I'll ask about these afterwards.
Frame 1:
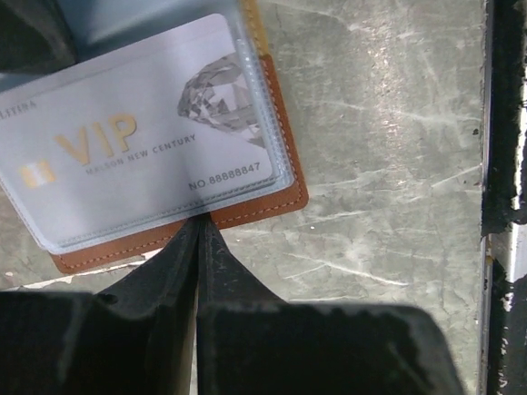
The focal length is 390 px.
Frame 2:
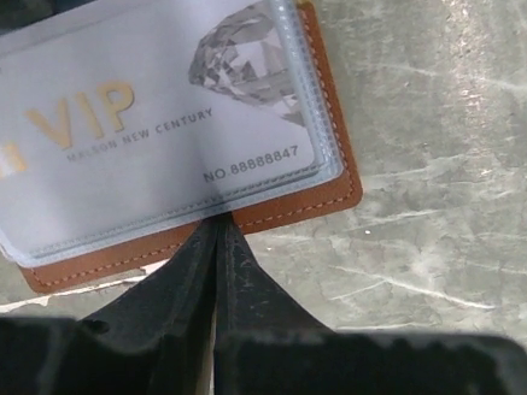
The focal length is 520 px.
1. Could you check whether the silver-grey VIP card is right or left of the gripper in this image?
left
